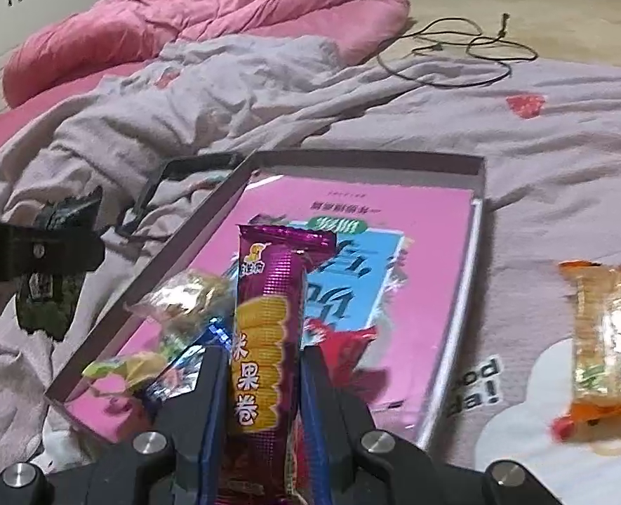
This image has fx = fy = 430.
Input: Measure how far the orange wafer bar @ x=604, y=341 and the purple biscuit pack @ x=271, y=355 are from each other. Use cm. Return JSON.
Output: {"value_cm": 18.8}
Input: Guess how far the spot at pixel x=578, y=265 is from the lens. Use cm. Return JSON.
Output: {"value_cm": 22.8}
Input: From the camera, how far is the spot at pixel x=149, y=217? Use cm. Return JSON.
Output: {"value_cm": 42.2}
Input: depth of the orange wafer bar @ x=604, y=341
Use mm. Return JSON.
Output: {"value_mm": 189}
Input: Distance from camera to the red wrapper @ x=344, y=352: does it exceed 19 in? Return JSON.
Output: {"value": false}
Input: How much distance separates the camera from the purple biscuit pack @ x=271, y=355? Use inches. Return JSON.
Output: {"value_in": 4.4}
